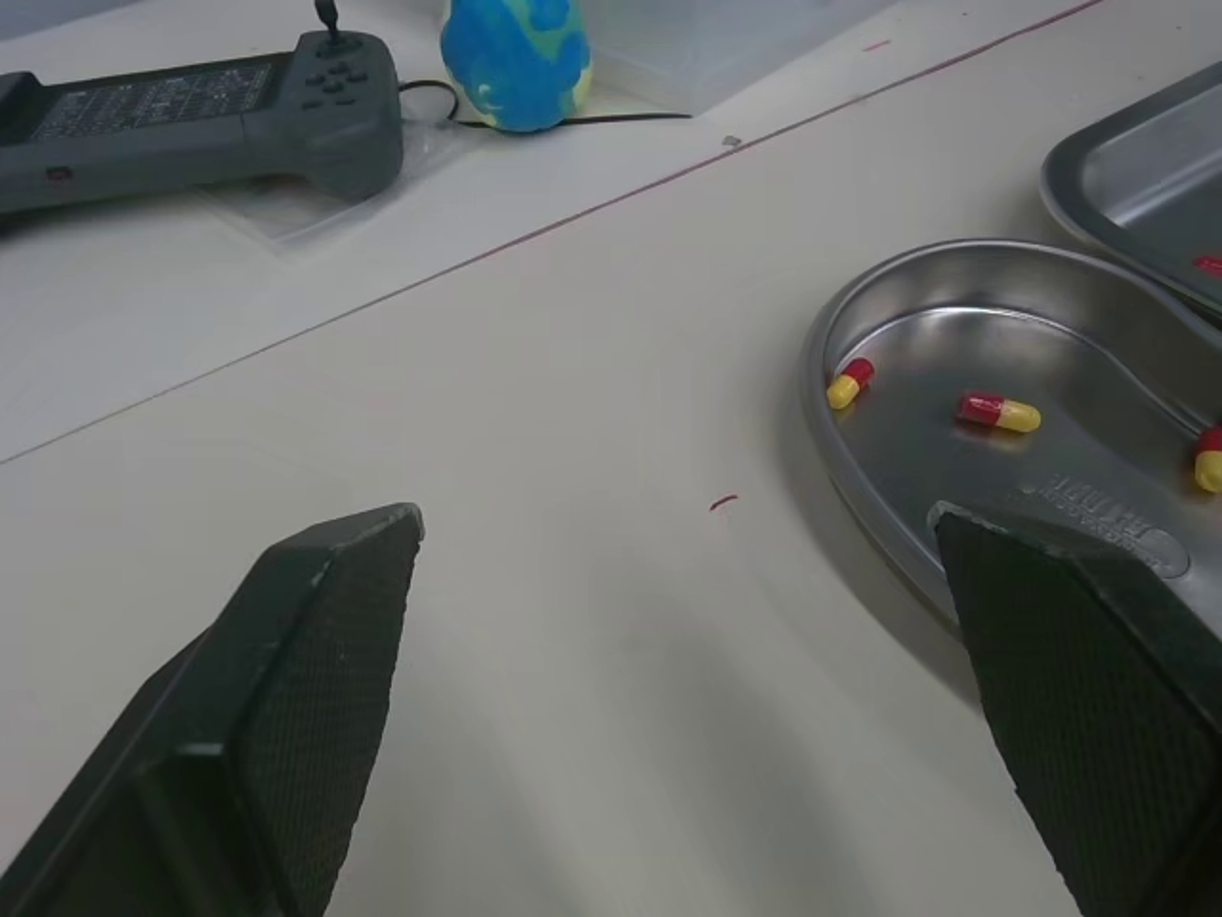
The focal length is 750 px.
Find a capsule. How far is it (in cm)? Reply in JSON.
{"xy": [982, 409], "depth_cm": 20.3}
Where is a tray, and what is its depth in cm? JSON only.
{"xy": [1054, 329], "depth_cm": 22.0}
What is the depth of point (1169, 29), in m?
0.33
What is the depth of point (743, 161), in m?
0.30
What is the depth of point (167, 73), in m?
0.33
